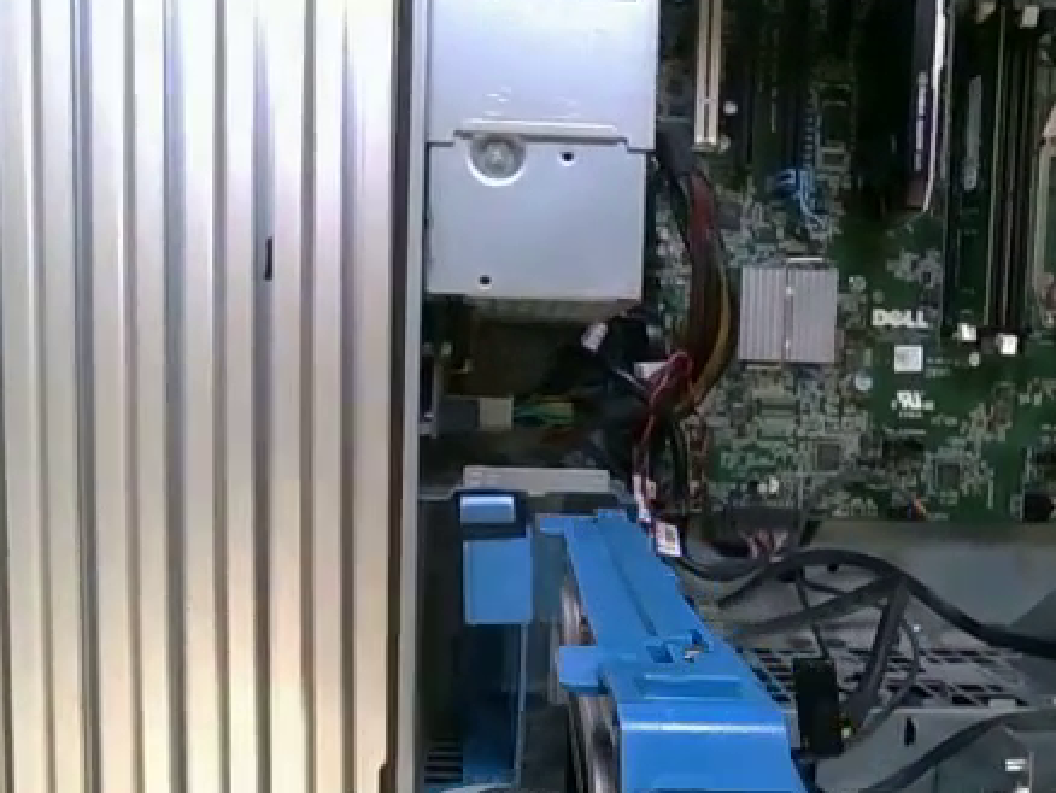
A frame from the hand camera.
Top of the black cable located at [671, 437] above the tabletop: 62 mm
